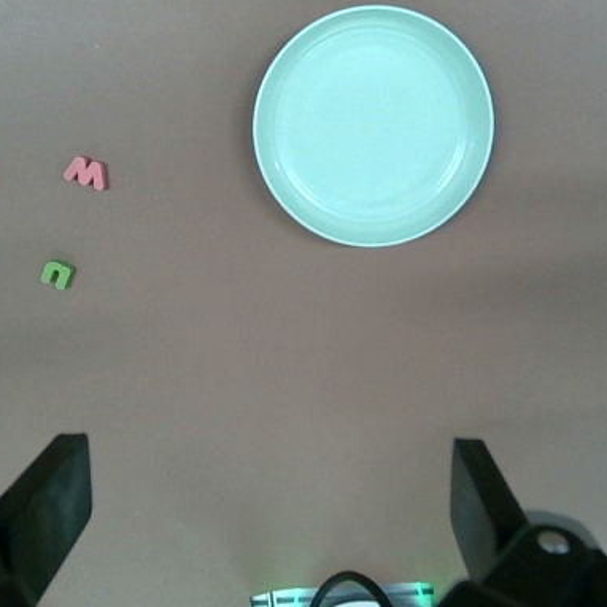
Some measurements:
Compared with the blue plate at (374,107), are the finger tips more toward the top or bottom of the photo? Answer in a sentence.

The finger tips are nearer the bottom of the photo than the blue plate at (374,107).

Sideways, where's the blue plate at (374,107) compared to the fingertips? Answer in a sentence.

Laterally, the blue plate at (374,107) lies away from the gripper tips by 63 mm to the right.

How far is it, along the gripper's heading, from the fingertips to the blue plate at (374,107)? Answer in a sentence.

Along the tool axis, the blue plate at (374,107) sits beyond the tool tip by 377 mm.

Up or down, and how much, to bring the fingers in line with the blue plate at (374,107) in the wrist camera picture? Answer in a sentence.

Looking through the wrist camera, the vertical separation between the gripper's forward line and the blue plate at (374,107) is 120 mm up.

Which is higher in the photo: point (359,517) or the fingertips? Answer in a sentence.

The fingertips are higher in the photo.

